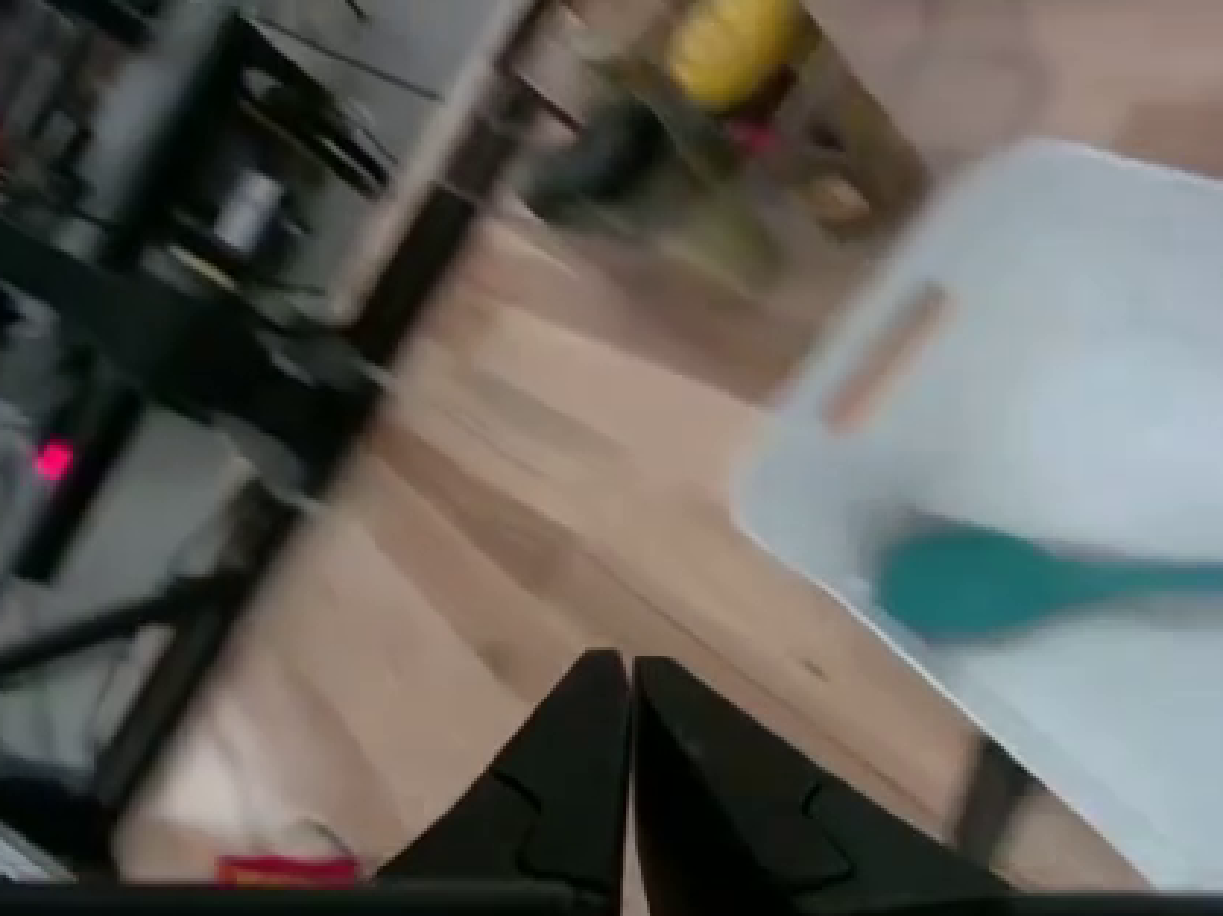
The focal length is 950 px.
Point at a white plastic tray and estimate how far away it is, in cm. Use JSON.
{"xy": [1180, 390], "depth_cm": 29.0}
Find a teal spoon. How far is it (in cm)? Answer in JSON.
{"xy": [972, 583], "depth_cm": 30.0}
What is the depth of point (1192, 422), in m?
0.285
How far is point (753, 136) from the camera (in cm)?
37.0
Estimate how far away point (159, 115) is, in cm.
106.3
